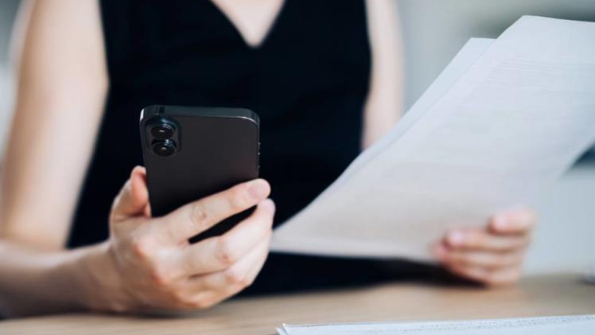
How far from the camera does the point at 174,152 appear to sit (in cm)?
46

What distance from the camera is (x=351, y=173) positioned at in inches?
20.4

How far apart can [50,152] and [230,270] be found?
32 cm

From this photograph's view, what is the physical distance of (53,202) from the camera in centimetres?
72

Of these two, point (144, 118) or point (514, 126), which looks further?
point (514, 126)

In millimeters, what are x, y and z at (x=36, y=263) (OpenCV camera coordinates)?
(-244, 90, 617)

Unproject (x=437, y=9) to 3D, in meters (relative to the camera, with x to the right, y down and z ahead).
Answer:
(0.55, -0.62, 2.56)

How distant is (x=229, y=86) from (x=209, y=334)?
0.43 metres

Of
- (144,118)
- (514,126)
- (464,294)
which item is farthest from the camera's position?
(464,294)

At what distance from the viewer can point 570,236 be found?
7.43 ft

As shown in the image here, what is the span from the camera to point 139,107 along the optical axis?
2.65ft

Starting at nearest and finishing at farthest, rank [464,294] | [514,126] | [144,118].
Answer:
[144,118] → [514,126] → [464,294]

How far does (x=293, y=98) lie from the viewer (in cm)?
89

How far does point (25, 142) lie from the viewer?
717mm

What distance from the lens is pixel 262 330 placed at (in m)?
0.50

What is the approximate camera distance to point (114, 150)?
0.80 meters

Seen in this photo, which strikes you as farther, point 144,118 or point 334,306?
point 334,306

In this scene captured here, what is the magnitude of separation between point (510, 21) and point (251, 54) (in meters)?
1.96

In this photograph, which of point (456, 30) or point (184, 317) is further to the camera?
point (456, 30)

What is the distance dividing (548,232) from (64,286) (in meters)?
1.99

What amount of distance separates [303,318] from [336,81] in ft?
1.51

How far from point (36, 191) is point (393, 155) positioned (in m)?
0.40

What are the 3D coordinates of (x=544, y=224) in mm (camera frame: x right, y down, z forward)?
(841, 195, 2256)
